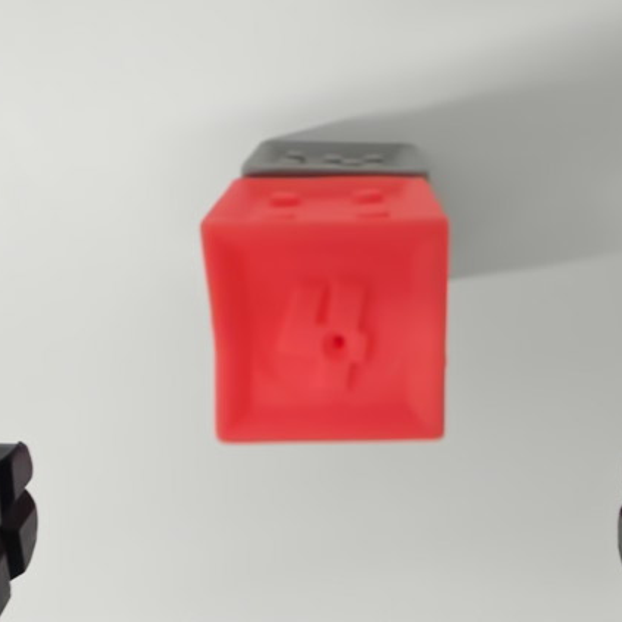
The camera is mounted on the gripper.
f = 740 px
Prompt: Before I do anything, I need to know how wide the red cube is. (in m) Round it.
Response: 0.05 m

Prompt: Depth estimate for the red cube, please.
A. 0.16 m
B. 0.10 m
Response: A

